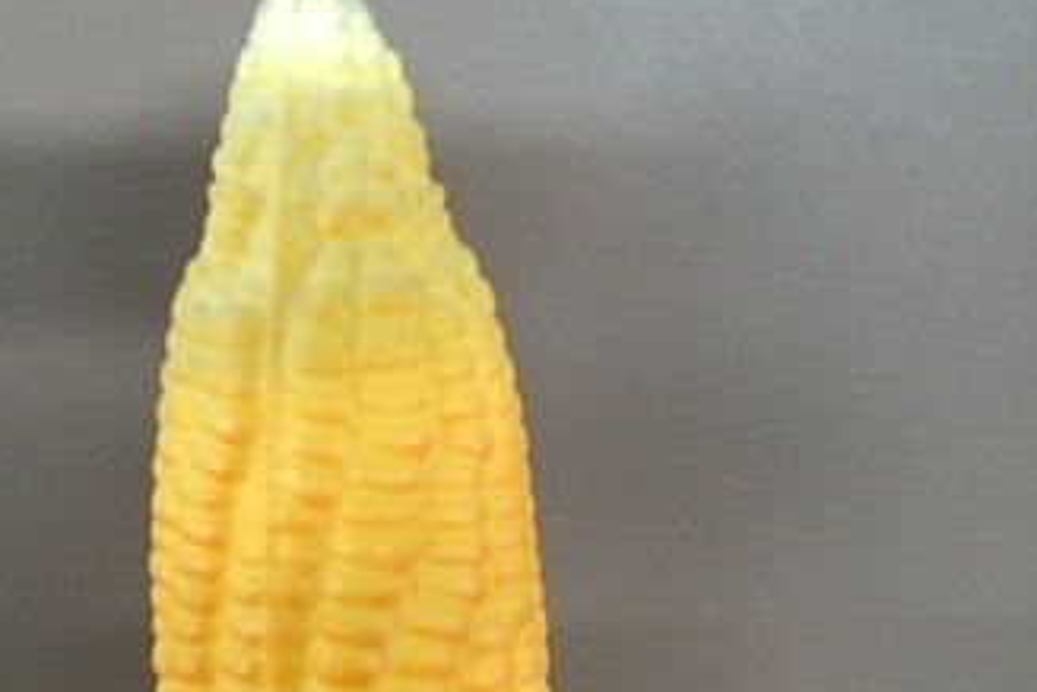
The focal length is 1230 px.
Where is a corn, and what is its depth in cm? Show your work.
Position in the image: (350, 579)
Edge pixels: (155, 602), (538, 578)
Apparent size = √((538 - 155)² + (602 - 578)²) = 384 px
True size ≈ 4.1 cm
Distance from the camera = focal length · true size / apparent size = 1230 · 4.1 / 384 = 13.1 cm
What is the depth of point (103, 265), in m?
0.21
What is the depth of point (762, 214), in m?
0.20
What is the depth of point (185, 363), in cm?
12.5
